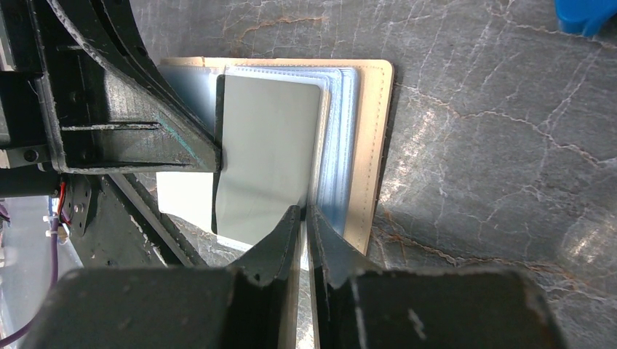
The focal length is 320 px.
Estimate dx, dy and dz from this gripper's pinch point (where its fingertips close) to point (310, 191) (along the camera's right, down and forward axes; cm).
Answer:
(0.3, -0.9, 0.3)

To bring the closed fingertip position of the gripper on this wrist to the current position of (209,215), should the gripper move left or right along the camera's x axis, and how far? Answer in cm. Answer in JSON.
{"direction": "left", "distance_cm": 6.0}

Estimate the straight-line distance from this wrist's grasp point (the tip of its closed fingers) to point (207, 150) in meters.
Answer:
0.058

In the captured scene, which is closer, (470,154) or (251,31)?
(470,154)

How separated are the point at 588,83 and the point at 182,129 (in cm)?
16.2

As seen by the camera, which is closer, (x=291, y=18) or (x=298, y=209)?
(x=298, y=209)

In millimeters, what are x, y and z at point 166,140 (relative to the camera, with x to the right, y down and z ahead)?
(-72, -18, 160)

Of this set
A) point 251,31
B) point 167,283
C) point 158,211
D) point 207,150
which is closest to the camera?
point 167,283

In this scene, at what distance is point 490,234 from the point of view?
115 millimetres

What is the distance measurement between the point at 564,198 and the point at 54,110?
21.7cm

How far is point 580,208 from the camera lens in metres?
0.099

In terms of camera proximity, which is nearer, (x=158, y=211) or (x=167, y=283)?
(x=167, y=283)

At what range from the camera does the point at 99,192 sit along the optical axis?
330 millimetres

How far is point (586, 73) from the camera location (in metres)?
0.098

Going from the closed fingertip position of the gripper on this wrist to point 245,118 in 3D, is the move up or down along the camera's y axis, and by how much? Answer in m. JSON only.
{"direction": "up", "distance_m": 0.048}

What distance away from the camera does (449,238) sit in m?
0.123

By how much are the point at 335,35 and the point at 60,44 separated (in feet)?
0.441

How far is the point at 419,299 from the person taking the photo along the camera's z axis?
0.031 meters

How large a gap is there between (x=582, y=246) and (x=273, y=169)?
125mm

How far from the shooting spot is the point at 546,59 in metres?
0.104

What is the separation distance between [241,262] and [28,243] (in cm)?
63.0

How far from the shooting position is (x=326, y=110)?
0.143m

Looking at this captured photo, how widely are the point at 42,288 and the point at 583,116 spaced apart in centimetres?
63.8

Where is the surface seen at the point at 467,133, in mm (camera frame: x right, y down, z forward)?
(61, -16, 119)

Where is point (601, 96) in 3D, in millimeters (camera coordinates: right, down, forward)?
(90, -24, 96)

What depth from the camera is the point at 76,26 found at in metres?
0.144

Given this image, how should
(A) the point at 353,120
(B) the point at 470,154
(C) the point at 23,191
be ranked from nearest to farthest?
1. (B) the point at 470,154
2. (A) the point at 353,120
3. (C) the point at 23,191
